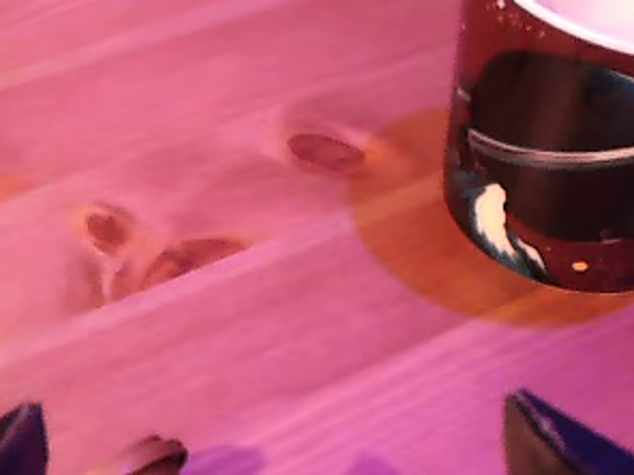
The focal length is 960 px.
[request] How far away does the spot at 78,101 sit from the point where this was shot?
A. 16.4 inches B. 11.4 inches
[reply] B
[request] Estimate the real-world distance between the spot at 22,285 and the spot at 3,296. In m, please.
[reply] 0.006 meters
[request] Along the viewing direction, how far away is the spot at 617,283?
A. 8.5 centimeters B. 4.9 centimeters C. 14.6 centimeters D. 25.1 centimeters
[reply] D
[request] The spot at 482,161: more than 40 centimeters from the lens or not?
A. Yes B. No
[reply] B
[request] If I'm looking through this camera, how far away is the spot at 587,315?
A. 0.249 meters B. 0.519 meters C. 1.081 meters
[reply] A
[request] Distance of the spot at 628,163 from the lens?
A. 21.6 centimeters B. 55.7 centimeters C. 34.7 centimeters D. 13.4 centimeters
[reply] A
